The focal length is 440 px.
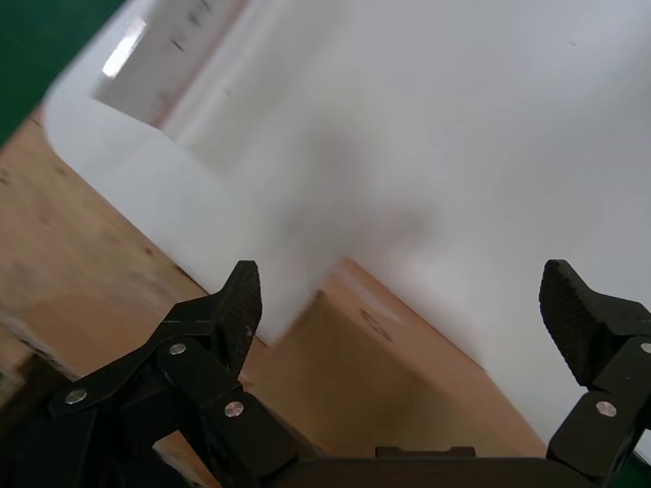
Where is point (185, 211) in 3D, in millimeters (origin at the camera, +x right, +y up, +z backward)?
(-126, 29, -416)

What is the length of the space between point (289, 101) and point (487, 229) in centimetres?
21.0

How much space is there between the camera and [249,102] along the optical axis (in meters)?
0.402

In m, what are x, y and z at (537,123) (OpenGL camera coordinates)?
(0.188, 0.107, -0.376)

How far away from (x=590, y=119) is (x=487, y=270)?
0.163 m

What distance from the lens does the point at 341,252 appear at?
15.83 inches

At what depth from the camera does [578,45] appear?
1.213ft

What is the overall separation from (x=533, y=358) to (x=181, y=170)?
0.365 m

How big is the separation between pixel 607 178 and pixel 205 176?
36.3 centimetres

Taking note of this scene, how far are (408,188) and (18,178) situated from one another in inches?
41.98

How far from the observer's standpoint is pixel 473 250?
1.259 ft

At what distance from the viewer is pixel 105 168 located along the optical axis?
418 millimetres

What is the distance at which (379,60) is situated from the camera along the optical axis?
382 mm

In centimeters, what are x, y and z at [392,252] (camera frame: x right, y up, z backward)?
(6.0, -0.8, -39.0)

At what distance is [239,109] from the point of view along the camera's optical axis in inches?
15.93

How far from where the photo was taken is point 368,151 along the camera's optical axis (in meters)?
0.393

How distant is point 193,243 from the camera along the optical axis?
1.366 ft

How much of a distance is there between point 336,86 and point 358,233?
0.130 metres
